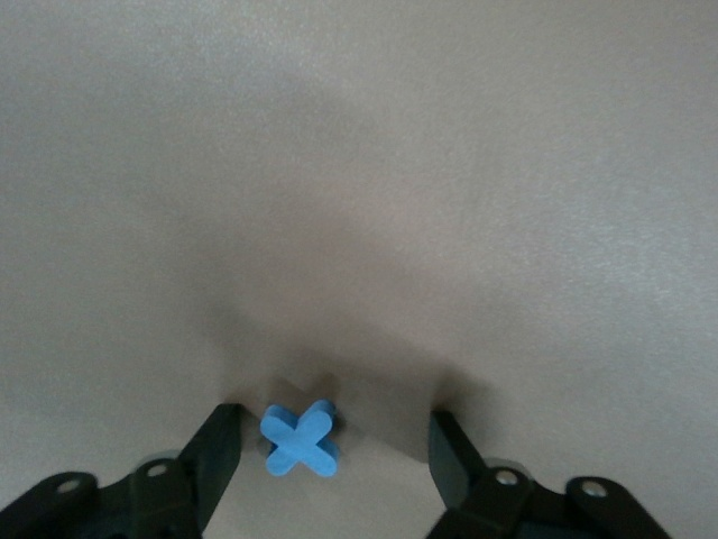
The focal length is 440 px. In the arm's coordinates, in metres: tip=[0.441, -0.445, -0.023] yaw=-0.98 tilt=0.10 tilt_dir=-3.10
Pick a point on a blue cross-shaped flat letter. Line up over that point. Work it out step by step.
Blue cross-shaped flat letter: at (300, 437)
Where the gripper would land: (335, 438)
Offset right in the picture ≈ -0.008 m
Offset up in the picture ≈ 0.014 m
Picture right, in the arm's axes = (cos(yaw), sin(yaw)) = (cos(-0.98), sin(-0.98)) = (0.557, -0.830)
Picture up, in the arm's axes = (-sin(yaw), cos(yaw)) = (0.830, 0.557)
Move = offset right × picture right + offset up × picture up = -0.008 × (0.557, -0.830) + 0.014 × (0.830, 0.557) = (0.007, 0.014) m
Goal = tip + move = (0.441, -0.445) + (0.007, 0.014) = (0.448, -0.431) m
Distance to move = √(0.007² + 0.014²) = 0.016 m
Lined up before moving (within 0.02 m)? 0.016 < 0.02, so yes
